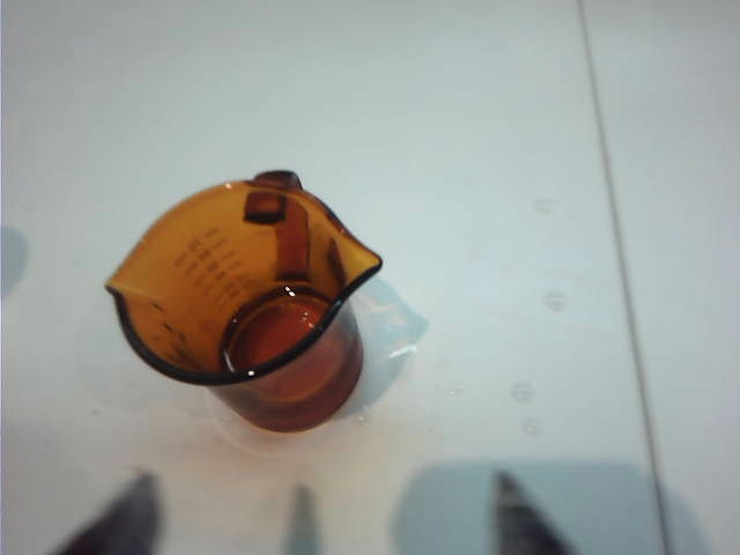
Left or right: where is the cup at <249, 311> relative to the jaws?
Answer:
left
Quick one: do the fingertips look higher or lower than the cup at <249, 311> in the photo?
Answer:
lower
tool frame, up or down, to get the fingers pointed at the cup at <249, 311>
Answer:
down
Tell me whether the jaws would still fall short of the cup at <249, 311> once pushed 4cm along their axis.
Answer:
yes
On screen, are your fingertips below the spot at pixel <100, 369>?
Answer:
yes
